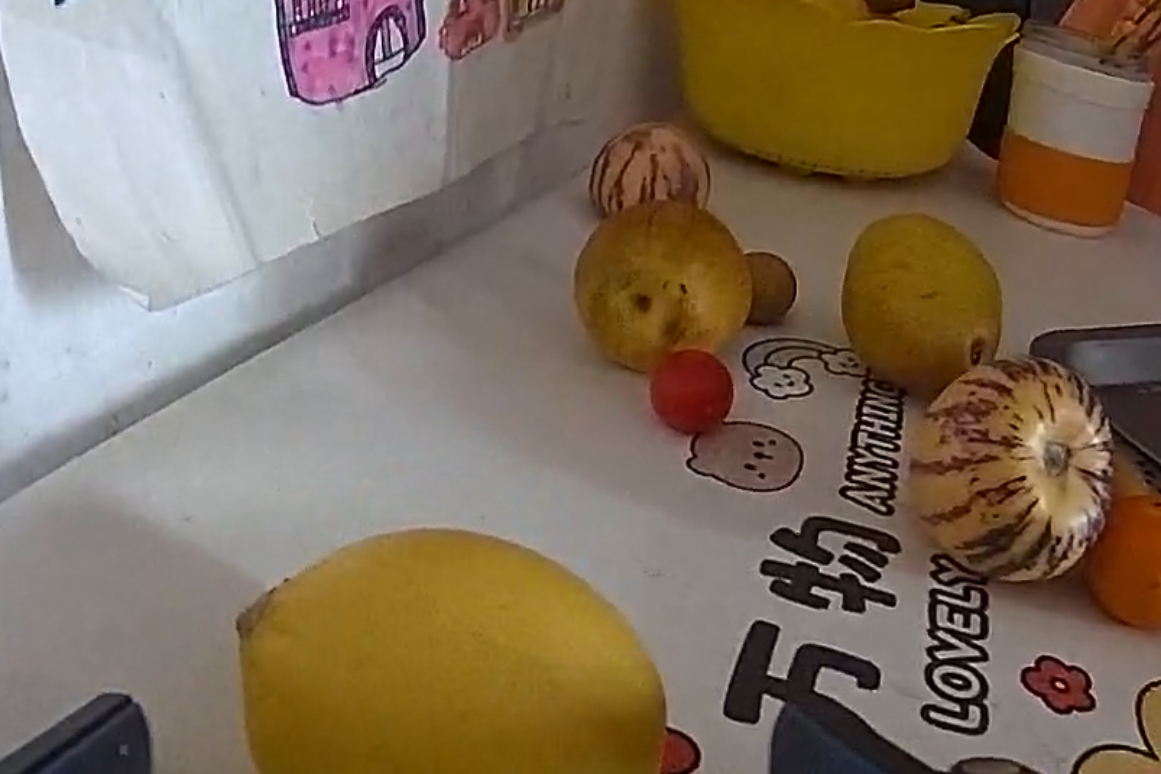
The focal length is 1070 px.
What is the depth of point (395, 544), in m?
0.15
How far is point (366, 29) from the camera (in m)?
0.30
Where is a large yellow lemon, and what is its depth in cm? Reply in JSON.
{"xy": [453, 715], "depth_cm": 12.9}
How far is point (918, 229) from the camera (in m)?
0.31
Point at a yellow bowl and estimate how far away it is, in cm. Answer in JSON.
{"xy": [798, 83], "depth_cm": 49.1}
